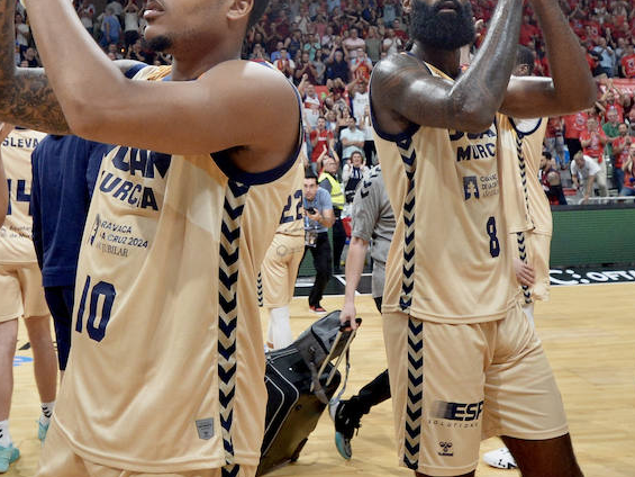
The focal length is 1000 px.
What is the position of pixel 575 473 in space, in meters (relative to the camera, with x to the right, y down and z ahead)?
(0.75, 0.68, 2.82)

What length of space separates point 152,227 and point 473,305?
1.12 metres

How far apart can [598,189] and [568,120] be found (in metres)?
2.40

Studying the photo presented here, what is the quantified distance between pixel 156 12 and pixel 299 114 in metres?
0.37

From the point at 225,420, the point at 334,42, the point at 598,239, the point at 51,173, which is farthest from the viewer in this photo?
the point at 334,42

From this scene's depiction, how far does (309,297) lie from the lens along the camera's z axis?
38.8 feet

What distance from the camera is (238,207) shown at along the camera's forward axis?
204 centimetres

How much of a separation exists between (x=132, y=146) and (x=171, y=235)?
0.64 ft

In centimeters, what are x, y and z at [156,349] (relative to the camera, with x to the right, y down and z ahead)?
(-31, 22, 203)

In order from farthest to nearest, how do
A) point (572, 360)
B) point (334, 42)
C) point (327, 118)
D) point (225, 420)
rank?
1. point (334, 42)
2. point (327, 118)
3. point (572, 360)
4. point (225, 420)

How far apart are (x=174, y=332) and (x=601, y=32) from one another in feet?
75.5

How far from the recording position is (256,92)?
1.92 metres

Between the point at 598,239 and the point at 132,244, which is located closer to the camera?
the point at 132,244

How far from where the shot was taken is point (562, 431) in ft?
9.29

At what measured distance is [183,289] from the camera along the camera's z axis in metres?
2.03

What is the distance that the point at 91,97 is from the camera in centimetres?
179

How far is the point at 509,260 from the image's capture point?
9.78 feet

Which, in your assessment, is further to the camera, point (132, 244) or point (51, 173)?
point (51, 173)

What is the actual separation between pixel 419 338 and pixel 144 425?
109cm

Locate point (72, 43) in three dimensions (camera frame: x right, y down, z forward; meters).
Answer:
(-0.42, -0.34, 1.81)

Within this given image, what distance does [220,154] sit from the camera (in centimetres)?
201

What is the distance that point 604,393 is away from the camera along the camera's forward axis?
23.3 feet

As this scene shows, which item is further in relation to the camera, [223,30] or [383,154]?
[383,154]
